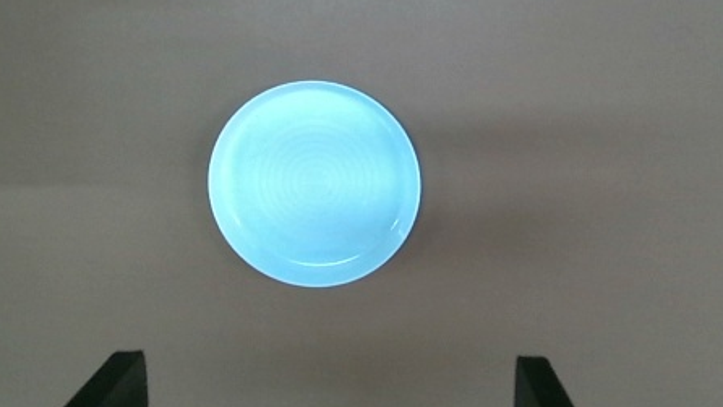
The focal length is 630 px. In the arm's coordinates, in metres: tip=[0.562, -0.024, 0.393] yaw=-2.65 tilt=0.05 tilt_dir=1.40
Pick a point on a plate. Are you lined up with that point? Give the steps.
Plate: at (315, 174)
Spot straight below the gripper: (375, 141)
Gap right in the picture ~ -0.054 m
Gap up in the picture ~ -0.029 m
Picture right, in the arm's axes = (cos(yaw), sin(yaw)) = (cos(-2.65), sin(-2.65)) = (-0.882, -0.472)
Picture up, in the arm's axes = (-sin(yaw), cos(yaw)) = (0.472, -0.882)
Move = gap right * picture right + gap up * picture up = -0.054 * (-0.882, -0.472) + (-0.029) * (0.472, -0.882) = (0.034, 0.051) m
Goal = tip + move = (0.562, -0.024) + (0.034, 0.051) = (0.596, 0.027) m
Length of the move = sqrt(0.034**2 + 0.051**2) = 0.061 m
Lined up (within 0.02 m)? 0.061 >= 0.02, so no
